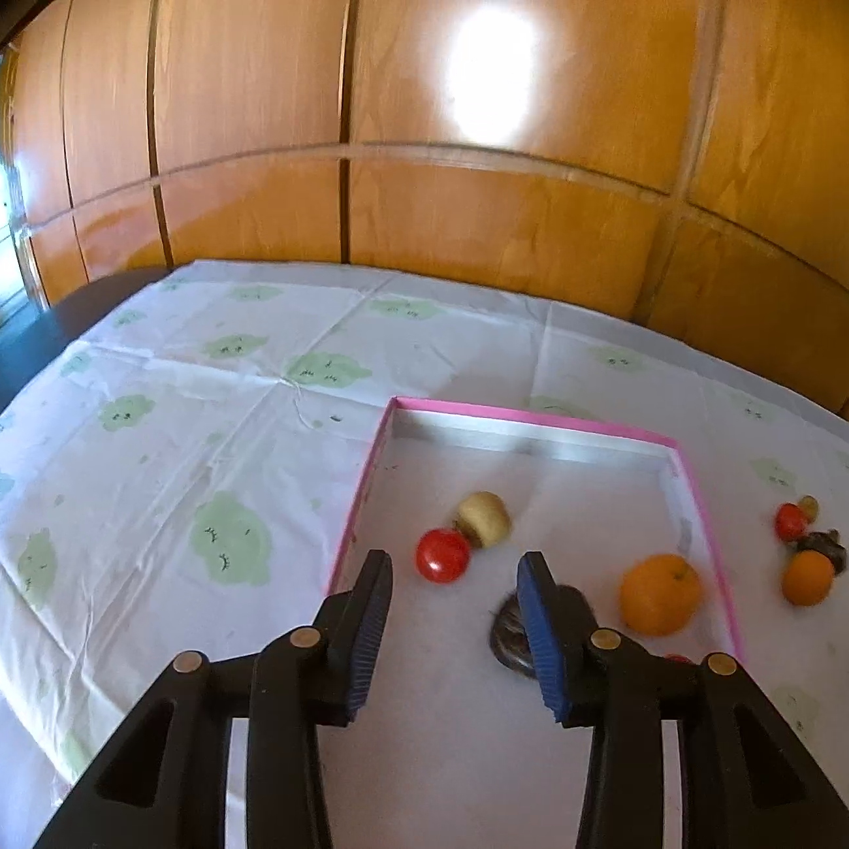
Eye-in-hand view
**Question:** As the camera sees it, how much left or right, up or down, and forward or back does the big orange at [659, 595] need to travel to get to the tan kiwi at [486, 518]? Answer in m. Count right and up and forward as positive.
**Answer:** [-0.078, 0.033, 0.030]

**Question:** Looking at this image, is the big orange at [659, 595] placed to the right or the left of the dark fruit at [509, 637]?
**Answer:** right

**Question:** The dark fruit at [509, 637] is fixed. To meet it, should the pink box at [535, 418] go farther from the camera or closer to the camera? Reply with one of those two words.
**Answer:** closer

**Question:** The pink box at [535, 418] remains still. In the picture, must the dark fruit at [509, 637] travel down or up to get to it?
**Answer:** up

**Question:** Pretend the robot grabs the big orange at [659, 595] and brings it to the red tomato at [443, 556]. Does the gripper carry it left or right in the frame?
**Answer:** left

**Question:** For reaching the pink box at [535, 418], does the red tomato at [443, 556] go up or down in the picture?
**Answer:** up

